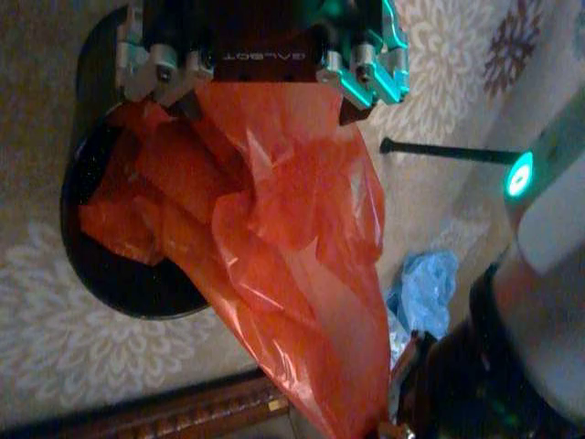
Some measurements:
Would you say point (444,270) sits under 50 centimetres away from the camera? no
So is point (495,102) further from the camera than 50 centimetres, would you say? yes
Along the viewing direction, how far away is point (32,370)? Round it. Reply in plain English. From where the picture was taken, point (32,370) is about 60 centimetres away.
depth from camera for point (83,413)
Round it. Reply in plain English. The scene depth at point (83,413) is 71 centimetres.
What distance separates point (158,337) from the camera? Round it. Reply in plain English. Looking through the camera, point (158,337) is about 72 centimetres away.
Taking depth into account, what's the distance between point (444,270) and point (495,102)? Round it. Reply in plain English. The Euclidean distance from point (444,270) to point (495,102) measures 46 centimetres.
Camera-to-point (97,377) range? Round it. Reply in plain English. The picture puts point (97,377) at a depth of 69 centimetres.
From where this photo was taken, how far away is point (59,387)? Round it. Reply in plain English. Along the camera's viewing axis, point (59,387) is 65 centimetres out.
